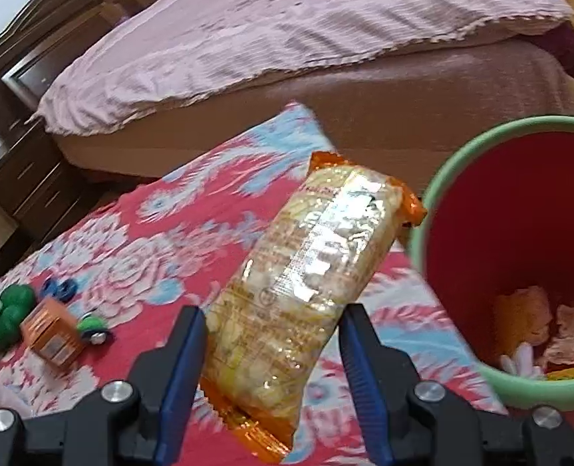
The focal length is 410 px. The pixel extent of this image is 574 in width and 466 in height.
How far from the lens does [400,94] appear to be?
68.1 centimetres

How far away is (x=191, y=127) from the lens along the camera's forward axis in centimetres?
105.9

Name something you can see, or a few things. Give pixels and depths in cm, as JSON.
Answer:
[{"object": "snack pack", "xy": [316, 283], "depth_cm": 11.9}]

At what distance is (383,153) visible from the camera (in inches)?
31.09

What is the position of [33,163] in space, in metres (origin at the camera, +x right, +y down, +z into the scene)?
(-1.139, -0.301, 1.566)

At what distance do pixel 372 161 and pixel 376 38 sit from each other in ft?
0.821

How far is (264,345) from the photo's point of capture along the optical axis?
0.378ft

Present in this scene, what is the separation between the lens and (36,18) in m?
1.681

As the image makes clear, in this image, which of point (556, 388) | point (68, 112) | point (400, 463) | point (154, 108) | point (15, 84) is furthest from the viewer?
point (15, 84)

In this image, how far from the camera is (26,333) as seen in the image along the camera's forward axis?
0.304m

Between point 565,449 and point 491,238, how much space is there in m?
0.361

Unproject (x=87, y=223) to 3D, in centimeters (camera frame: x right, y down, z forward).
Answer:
(-26.3, -1.1, 49.5)

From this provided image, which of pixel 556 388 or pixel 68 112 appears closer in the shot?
pixel 556 388

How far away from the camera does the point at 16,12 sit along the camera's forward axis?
1.601m

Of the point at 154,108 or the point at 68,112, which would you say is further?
the point at 68,112

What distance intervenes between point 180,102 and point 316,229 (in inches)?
38.78

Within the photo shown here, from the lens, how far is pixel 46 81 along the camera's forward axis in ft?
5.667

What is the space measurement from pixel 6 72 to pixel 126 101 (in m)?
1.111
